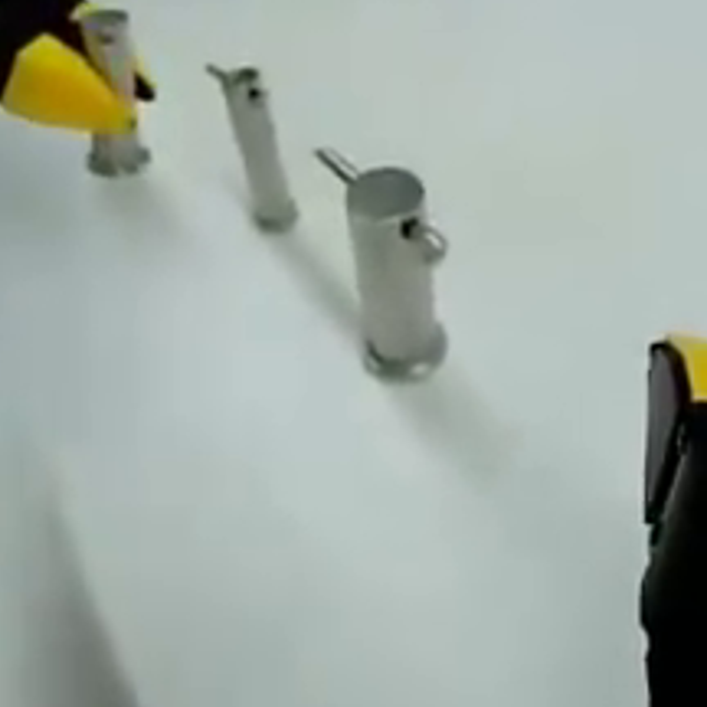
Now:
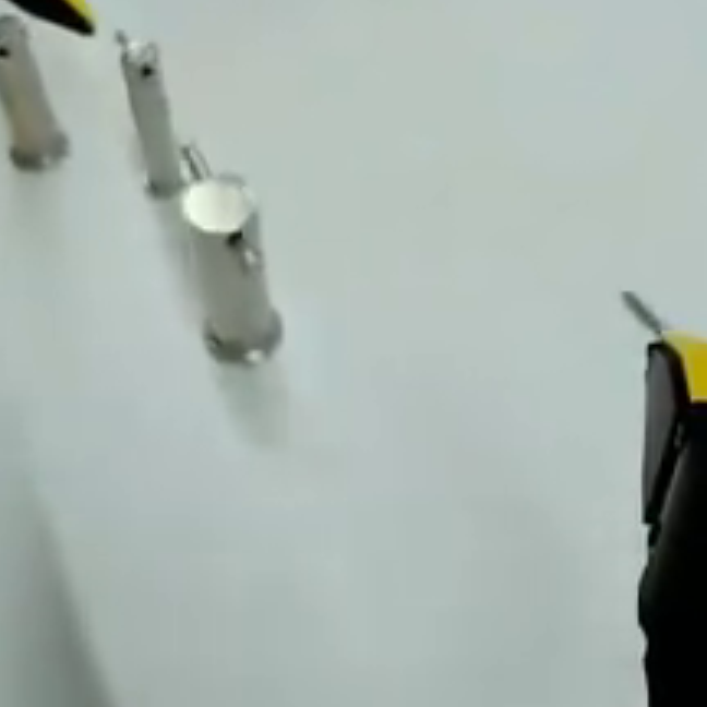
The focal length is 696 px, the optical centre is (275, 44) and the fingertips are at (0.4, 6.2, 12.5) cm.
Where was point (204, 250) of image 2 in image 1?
[371, 253]
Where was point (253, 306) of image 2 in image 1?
[419, 315]
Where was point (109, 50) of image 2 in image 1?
[196, 90]
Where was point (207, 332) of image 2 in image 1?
[367, 349]
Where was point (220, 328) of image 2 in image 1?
[383, 344]
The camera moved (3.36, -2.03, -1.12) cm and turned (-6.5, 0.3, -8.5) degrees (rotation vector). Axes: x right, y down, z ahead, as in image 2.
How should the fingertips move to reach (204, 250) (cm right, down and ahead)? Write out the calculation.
Same point in image 1: (371, 253)
Lens distortion: small
With the camera's turn undone = (371, 253) rotated by (6.5, -0.3, 8.5) degrees = (339, 181)
Parallax in x = 339 - 204 = 135 px
Pixels from centre = 339 - 275 = 64 px
Depth = (focal length * move right - pixels from centre * move ahead) / parallax = (696 * 3.36 - 64 * (-1.12)) / 135 = (2338.56 - (-71.68)) / 135 = 2410.24 / 135 = 17.9 cm
Right of the camera: about -1.9 cm
Down from the camera: about 5.5 cm
Offset = (right, down, depth) - fingertips = (-1.9, 5.5, 17.9) - (0.4, 6.2, 12.5) = (-2.3, -0.7, 5.4) cm
Would the fingertips close on that exact spot? no
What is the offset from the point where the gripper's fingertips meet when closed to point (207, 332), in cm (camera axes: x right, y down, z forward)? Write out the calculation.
Same point in image 1: (367, 349)
Lens distortion: large, but it mostly cancels out here
With the camera's turn undone = (367, 349) rotated by (6.5, -0.3, 8.5) degrees = (321, 268)
Parallax in x = 321 - 207 = 114 px
Pixels from centre = 321 - 275 = 46 px
Depth = (focal length * move right - pixels from centre * move ahead) / parallax = (696 * 3.36 - 46 * (-1.12)) / 114 = (2338.56 - (-51.52)) / 114 = 2390.08 / 114 = 21.0 cm
Right of the camera: about -2.2 cm
Down from the camera: about 9.3 cm
Offset = (right, down, depth) - fingertips = (-2.2, 9.3, 21.0) - (0.4, 6.2, 12.5) = (-2.6, 3.1, 8.5) cm
Would the fingertips close on that exact spot? no
